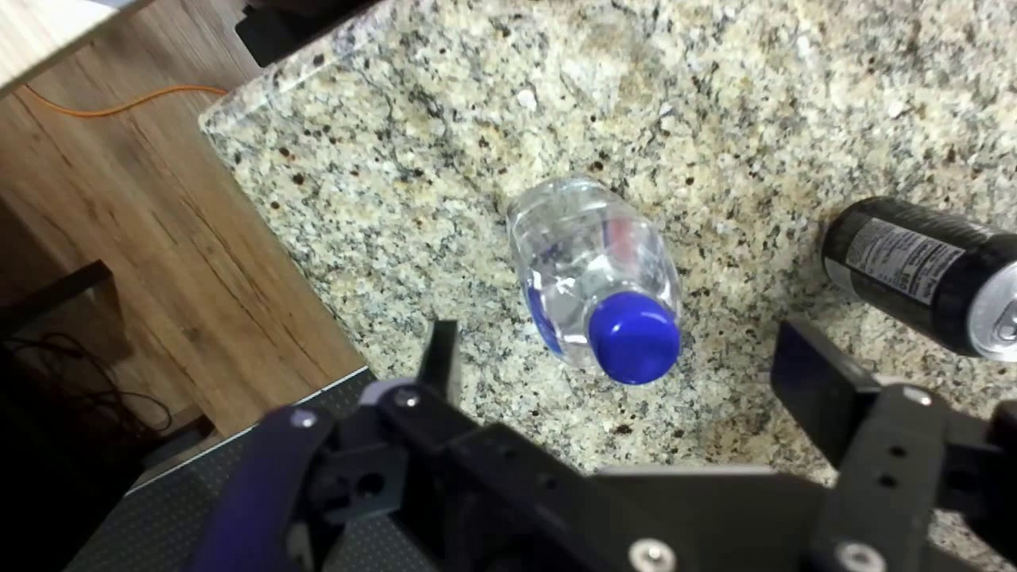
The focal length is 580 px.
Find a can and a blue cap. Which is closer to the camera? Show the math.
Can: pixel (906, 271), depth: about 31.0 cm
Blue cap: pixel (633, 337), depth: about 20.0 cm
Compare the depths: 20.0 < 31.0
Answer: blue cap
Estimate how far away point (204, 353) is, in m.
1.300
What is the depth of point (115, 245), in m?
1.199
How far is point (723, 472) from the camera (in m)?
0.099
